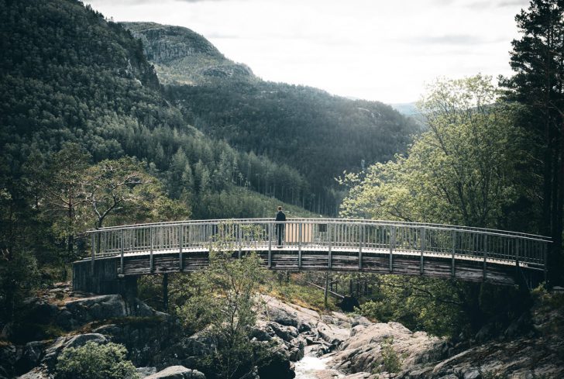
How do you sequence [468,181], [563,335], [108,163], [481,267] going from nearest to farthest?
[563,335], [481,267], [468,181], [108,163]

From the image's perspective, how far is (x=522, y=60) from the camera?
1233 inches

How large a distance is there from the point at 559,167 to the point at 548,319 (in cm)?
966

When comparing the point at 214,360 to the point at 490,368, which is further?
the point at 214,360

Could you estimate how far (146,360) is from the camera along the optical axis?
33.5 m

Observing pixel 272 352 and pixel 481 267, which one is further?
pixel 272 352

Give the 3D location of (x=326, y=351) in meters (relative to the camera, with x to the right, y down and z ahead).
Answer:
(3.50, 12.72, 43.66)

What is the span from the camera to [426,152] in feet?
129

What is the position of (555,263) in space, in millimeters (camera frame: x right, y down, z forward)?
(13423, 3607, 27234)

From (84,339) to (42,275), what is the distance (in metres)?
6.87

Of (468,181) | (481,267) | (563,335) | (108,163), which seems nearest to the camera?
(563,335)

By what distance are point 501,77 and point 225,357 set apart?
23.9 meters

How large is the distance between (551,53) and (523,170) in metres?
6.87

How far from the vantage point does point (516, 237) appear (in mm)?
27609

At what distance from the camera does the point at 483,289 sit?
32594 mm

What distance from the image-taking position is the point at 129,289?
34.9 meters

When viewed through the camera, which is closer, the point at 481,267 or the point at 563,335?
the point at 563,335

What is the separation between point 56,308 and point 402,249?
20.1 meters

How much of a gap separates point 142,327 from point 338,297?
131 ft

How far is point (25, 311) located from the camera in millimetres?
31375

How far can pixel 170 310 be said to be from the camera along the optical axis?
120 feet

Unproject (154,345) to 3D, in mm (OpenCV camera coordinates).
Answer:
(-7755, 9476, 33812)

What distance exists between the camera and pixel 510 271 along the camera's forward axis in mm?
28844
